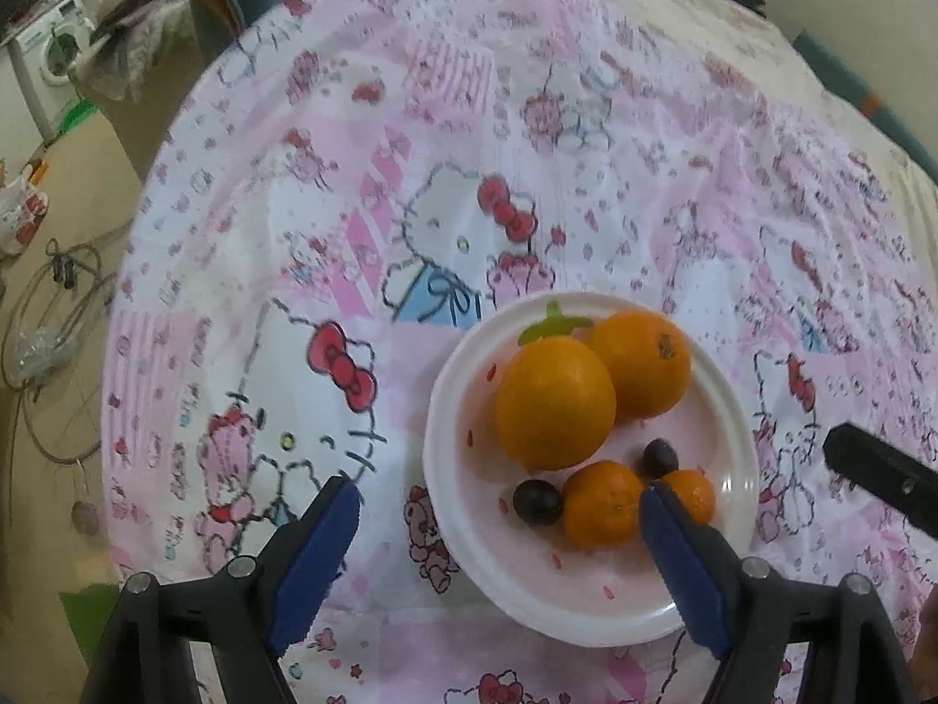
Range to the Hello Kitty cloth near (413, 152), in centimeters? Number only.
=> 26.2
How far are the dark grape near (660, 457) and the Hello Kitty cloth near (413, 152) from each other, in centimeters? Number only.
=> 26.6
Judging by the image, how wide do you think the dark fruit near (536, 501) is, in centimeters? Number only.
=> 2.4
